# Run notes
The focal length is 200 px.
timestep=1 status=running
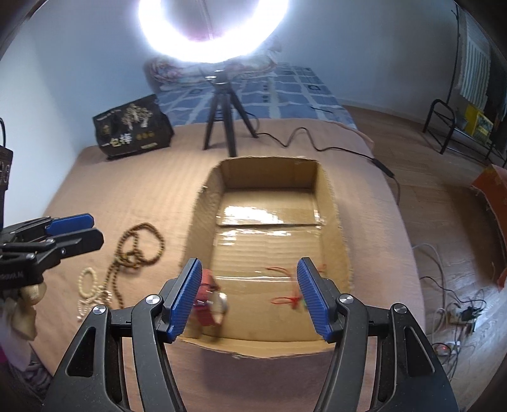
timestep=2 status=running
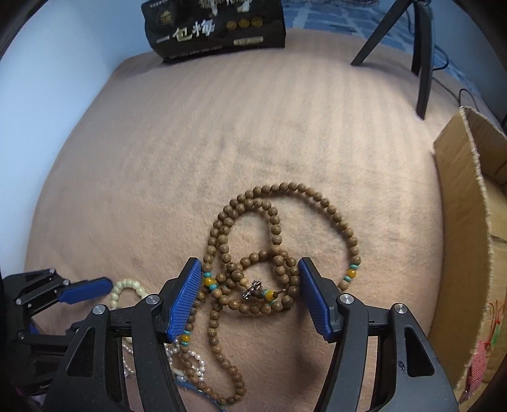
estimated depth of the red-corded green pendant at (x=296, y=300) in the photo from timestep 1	8.4 inches
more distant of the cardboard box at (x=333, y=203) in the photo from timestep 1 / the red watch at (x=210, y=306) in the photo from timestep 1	the cardboard box
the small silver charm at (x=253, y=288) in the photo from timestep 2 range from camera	4.4 inches
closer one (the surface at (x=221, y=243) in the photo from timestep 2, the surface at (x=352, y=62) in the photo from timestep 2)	the surface at (x=221, y=243) in the photo from timestep 2
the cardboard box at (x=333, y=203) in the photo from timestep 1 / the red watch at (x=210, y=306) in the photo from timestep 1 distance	7.4 inches
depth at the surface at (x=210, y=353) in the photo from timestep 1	7.3 inches
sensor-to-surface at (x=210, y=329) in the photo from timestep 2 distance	4.3 inches
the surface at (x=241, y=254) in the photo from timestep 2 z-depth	5.1 inches
